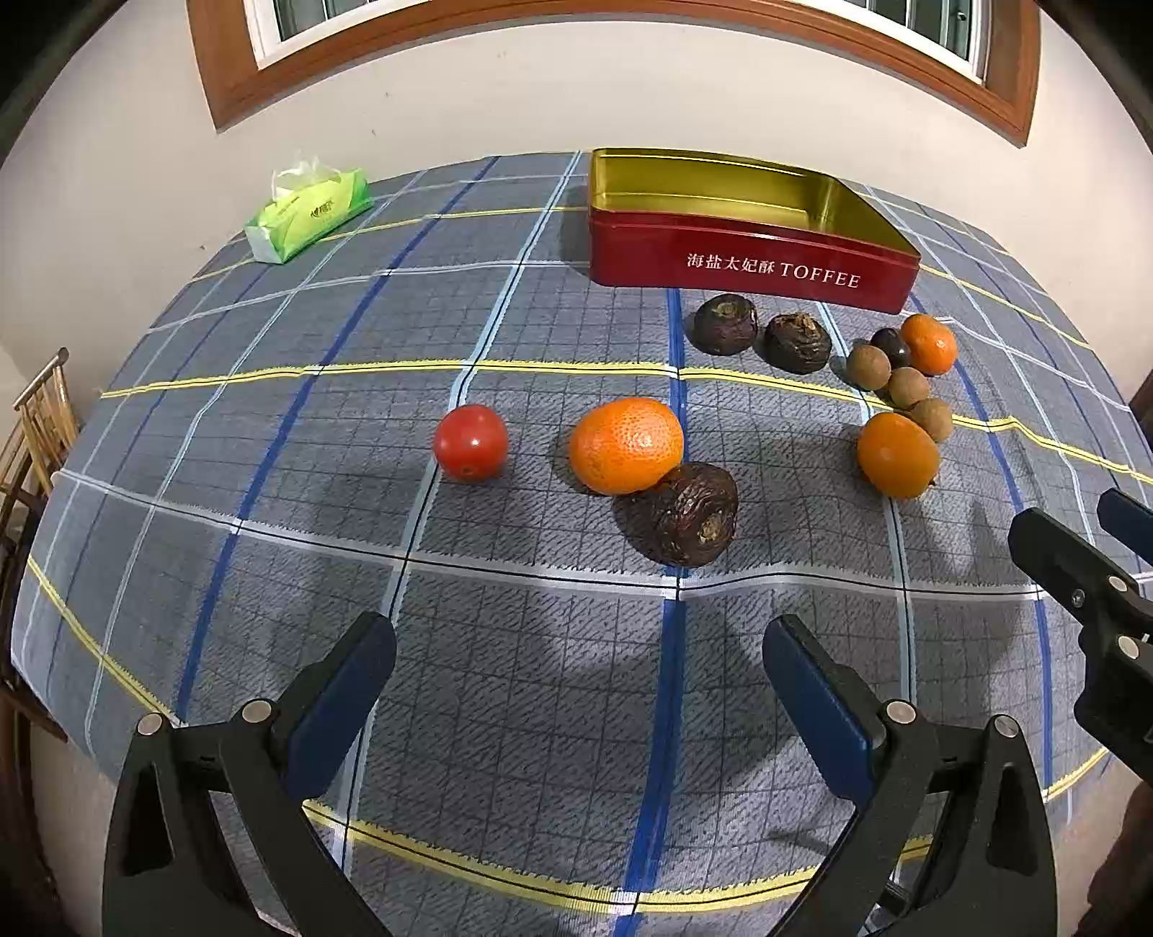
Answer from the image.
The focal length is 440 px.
[INFO] measured depth of the red tomato: 163 mm
[INFO] measured depth of the green tissue pack: 330 mm
[INFO] measured depth of the dark wrinkled fruit at (726, 320): 204 mm
[INFO] the red tomato est. width: 29 mm
